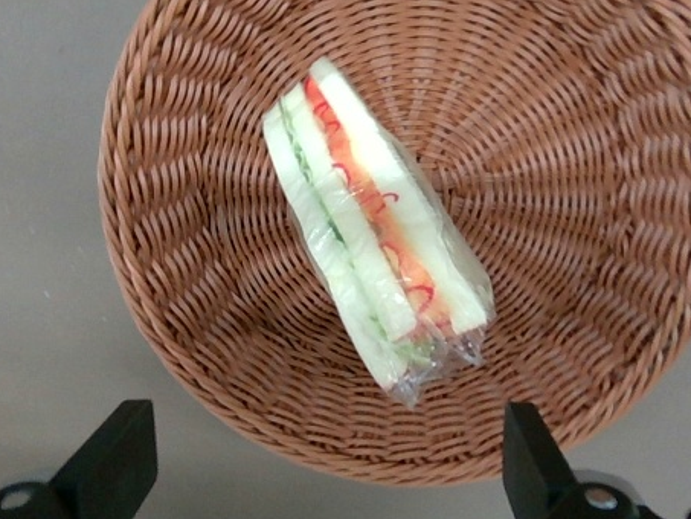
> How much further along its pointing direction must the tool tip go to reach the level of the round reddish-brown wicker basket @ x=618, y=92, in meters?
0.143 meters in the pointing direction.
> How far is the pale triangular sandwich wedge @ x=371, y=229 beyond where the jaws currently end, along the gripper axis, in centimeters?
Estimated 7.2 centimeters.
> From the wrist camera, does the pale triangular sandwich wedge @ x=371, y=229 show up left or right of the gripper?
Looks like right.
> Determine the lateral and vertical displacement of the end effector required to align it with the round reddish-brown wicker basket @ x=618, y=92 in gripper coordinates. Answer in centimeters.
The gripper should go 13.1 centimeters to the right and 9.3 centimeters up.
